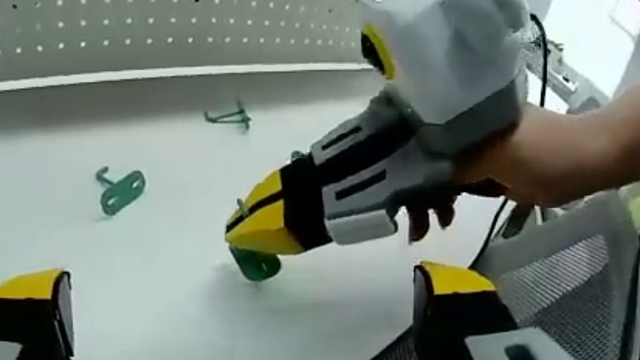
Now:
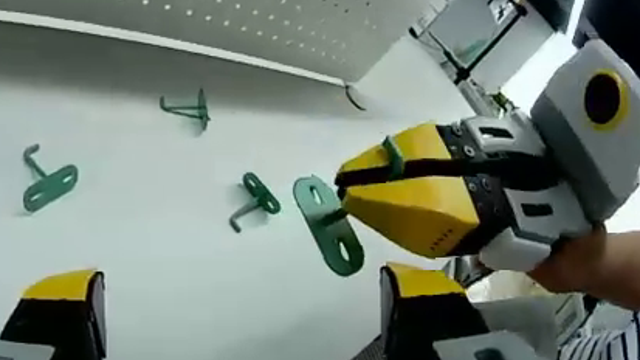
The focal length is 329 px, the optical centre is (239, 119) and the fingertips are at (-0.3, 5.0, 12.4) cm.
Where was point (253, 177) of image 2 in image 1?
[299, 154]
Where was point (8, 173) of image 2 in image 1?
[84, 191]
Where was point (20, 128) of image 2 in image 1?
[88, 158]
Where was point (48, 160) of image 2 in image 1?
[118, 176]
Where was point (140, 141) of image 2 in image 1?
[193, 148]
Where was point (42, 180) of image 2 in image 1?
[111, 187]
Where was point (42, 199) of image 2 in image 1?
[118, 203]
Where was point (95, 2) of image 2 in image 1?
[129, 50]
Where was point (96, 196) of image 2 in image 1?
[164, 194]
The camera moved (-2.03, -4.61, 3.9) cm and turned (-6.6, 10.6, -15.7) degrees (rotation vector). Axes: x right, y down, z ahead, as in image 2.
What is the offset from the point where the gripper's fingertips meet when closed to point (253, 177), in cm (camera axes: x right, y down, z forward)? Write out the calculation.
Match in image 1: (299, 154)
Lens distortion: small
Without the rotation = (299, 154) rotated by (6.6, -10.6, 15.7) degrees = (232, 122)
Shift in y = 122 − 177 = -55 px
Pixels from centre = 122 − 119 = 3 px
Depth = (focal length × move down − pixels from centre × move ahead) / shift = (329 × (-4.61) − 3 × 3.9) / (-55) = (-1516.69 − 11.7) / (-55) = -1528.39 / (-55) = 27.8 cm
Right of the camera = (x − centre x) × depth / focal length = (253 − 239) × 27.8 / 329 = 1.2 cm
Down from the camera = (y − centre y) × depth / focal length = (177 − 119) × 27.8 / 329 = 4.9 cm
Offset = (right, down, depth) − fingertips = (1.2, 4.9, 27.8) − (-0.3, 5.0, 12.4) = (1.5, -0.1, 15.4) cm
Would the fingertips close on that exact spot? no
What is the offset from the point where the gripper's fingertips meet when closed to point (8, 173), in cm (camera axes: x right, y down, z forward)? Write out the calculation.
Match in image 1: (84, 191)
Lens distortion: too large to triangulate
Depth by eye ≈ 18.1 cm
Right of the camera ≈ -15.7 cm
Down from the camera ≈ 3.7 cm
Offset = (right, down, depth) − fingertips = (-15.7, 3.7, 18.1) − (-0.3, 5.0, 12.4) = (-15.4, -1.3, 5.7) cm
Would the fingertips close on that exact spot? no
